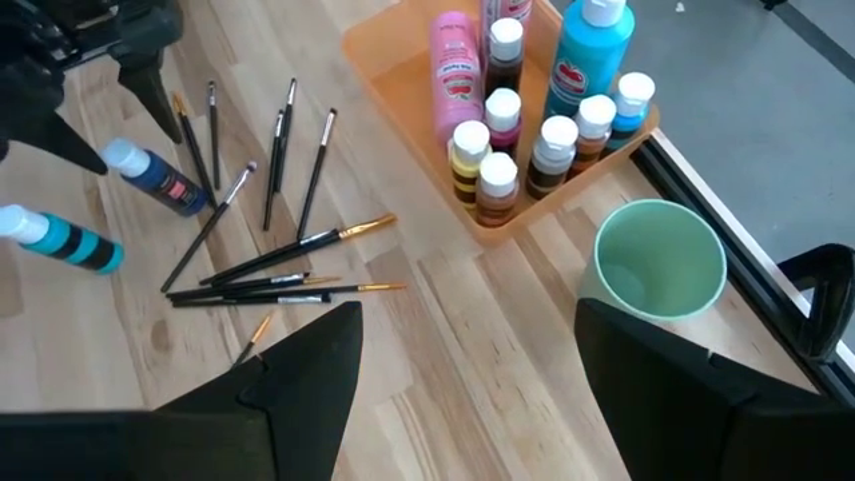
Measured horizontally, which side edge of the photo is a longer distance from the teal bottle @ [46, 234]: right or left? Answer in JSON. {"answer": "right"}
Listing the white cap @ [502, 104] and the teal bottle @ [46, 234] by position from left to right, someone accidentally reversed the order. Which ended up first, the white cap @ [502, 104] or the teal bottle @ [46, 234]? Answer in JSON. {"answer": "the white cap"}
